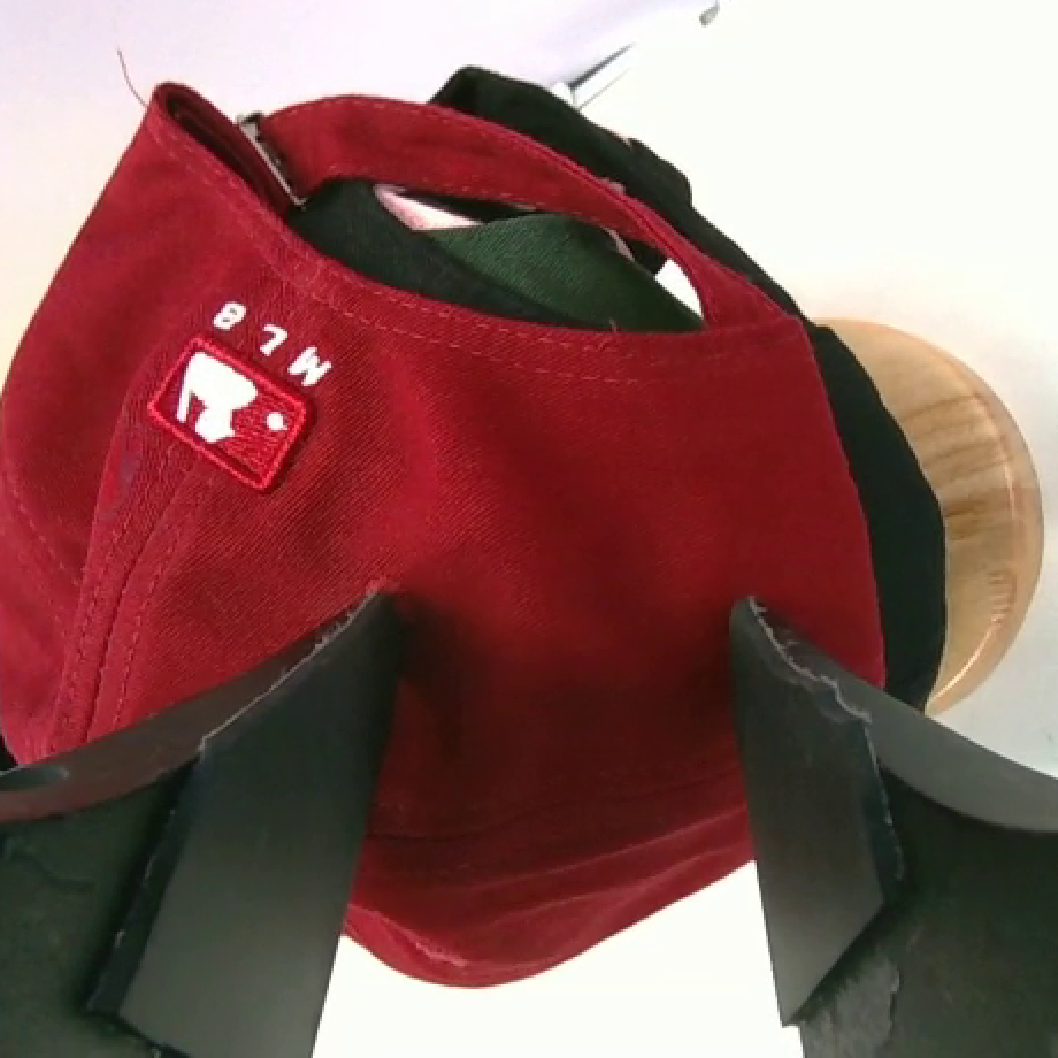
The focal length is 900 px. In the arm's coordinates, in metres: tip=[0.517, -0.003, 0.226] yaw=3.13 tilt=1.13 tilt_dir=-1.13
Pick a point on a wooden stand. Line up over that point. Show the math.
Wooden stand: at (964, 438)
Where the gripper would land: (562, 620)
Offset right in the image: about -0.004 m
Offset up in the image: about 0.053 m
Image right, in the arm's axes = (cos(yaw), sin(yaw)) = (cos(3.13), sin(3.13)) = (-1.000, 0.012)
Image up, in the arm's axes = (-sin(yaw), cos(yaw)) = (-0.012, -1.000)
Move = offset right * image right + offset up * image up = -0.004 * (-1.000, 0.012) + 0.053 * (-0.012, -1.000) = (0.003, -0.053) m
New position = tip + move = (0.517, -0.003) + (0.003, -0.053) = (0.520, -0.056) m
Distance to move = sqrt(0.003^2 + (-0.053)^2) = 0.053 m
Already lined up (within 0.02 m)? 0.053 >= 0.02, so no
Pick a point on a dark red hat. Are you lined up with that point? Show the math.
Dark red hat: at (249, 435)
Where the gripper would land: (562, 620)
Offset right in the image: about -0.029 m
Offset up in the image: about 0.029 m
Image right, in the arm's axes = (cos(yaw), sin(yaw)) = (cos(3.13), sin(3.13)) = (-1.000, 0.012)
Image up, in the arm's axes = (-sin(yaw), cos(yaw)) = (-0.012, -1.000)
Move = offset right * image right + offset up * image up = -0.029 * (-1.000, 0.012) + 0.029 * (-0.012, -1.000) = (0.029, -0.029) m
New position = tip + move = (0.517, -0.003) + (0.029, -0.029) = (0.546, -0.032) m
Distance to move = sqrt(0.029^2 + (-0.029)^2) = 0.041 m
Lined up (within 0.02 m)? 0.041 >= 0.02, so no
